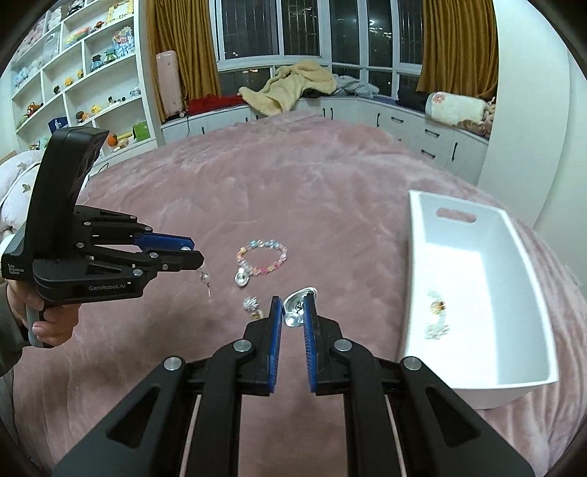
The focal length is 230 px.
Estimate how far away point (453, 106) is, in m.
0.957
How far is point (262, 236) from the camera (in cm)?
38.3
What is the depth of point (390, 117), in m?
1.525
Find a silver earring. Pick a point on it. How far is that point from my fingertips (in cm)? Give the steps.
Where the fingertips would meet: pixel (295, 305), depth ≈ 12.9 cm
Silver earring: pixel (295, 306), depth ≈ 12.8 cm
Ahead = object depth − fingertip depth = 12.8 − 12.9 = -0.1 cm
Right of the fingertips ≈ 0.0 cm
Down from the fingertips ≈ 0.0 cm
Straight-line distance = √(ahead² + right² + down²) = √((-0.1)² + 0.0² + 0.0²) = 0.1 cm
